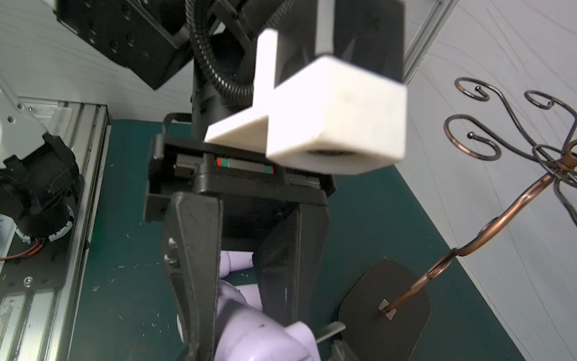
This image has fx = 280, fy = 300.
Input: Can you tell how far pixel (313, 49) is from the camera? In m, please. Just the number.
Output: 0.074
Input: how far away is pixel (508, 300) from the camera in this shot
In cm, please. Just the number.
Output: 57.2
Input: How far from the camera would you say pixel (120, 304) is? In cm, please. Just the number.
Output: 35.7
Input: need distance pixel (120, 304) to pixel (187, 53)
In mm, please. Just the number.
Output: 341
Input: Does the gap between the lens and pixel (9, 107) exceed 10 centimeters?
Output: Yes
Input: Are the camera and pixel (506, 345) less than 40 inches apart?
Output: Yes
